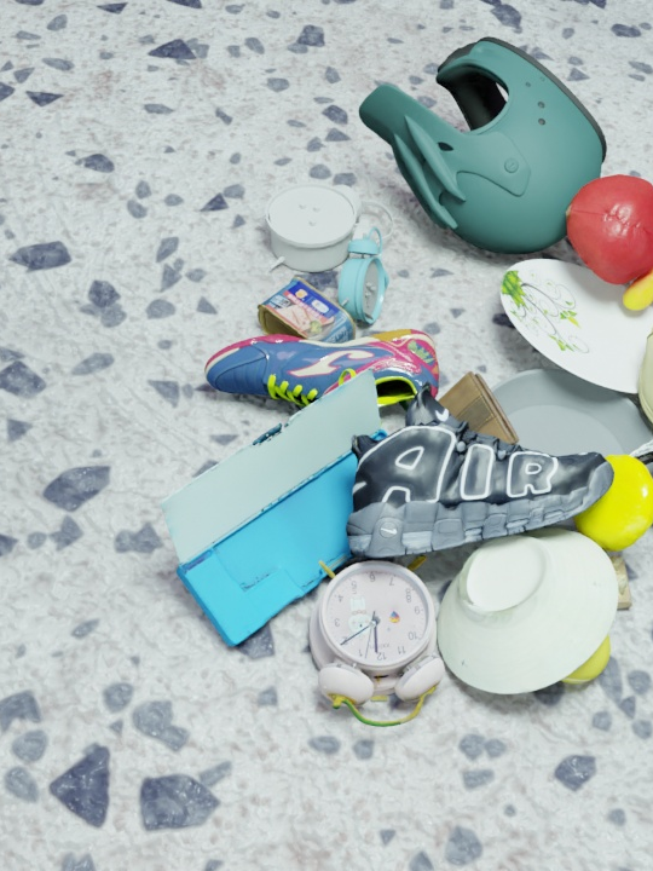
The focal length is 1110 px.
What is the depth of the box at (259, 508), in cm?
103.9
